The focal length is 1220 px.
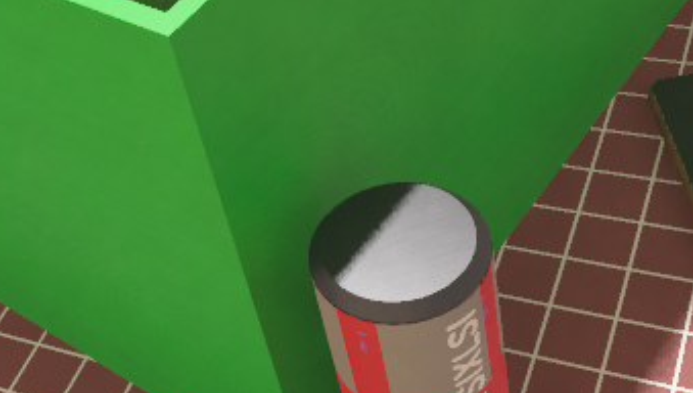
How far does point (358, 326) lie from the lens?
0.351m

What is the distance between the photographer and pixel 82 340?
508 millimetres

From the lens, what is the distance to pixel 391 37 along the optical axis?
393 mm

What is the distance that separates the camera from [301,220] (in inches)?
15.18

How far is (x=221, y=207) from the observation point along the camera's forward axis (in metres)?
0.348
